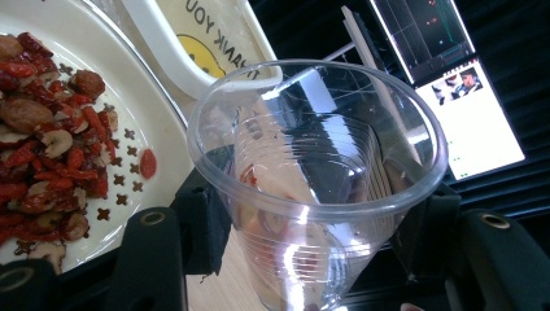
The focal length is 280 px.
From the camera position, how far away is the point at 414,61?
1.625 m

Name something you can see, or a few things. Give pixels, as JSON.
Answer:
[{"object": "clear plastic cup", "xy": [318, 175]}]

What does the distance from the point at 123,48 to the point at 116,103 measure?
0.033 m

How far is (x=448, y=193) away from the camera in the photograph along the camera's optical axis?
0.242ft

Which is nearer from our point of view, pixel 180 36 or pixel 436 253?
pixel 436 253

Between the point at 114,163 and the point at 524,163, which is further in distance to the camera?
the point at 524,163

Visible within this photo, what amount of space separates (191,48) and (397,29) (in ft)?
5.344

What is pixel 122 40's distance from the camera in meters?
0.161

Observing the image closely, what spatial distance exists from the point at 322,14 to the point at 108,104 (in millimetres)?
2031

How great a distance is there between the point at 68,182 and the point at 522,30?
2.075 m

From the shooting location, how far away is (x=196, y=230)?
76 millimetres

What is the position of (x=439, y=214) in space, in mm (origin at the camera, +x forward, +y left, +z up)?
(74, -43, -16)

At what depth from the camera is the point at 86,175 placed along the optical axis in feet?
0.400

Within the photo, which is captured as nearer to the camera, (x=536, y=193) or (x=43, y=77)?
(x=43, y=77)

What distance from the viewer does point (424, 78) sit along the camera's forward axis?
163.4cm

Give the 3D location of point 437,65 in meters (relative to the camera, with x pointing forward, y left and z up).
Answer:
(1.598, -0.931, 0.513)

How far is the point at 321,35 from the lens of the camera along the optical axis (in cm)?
197.3

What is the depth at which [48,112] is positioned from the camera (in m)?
0.104
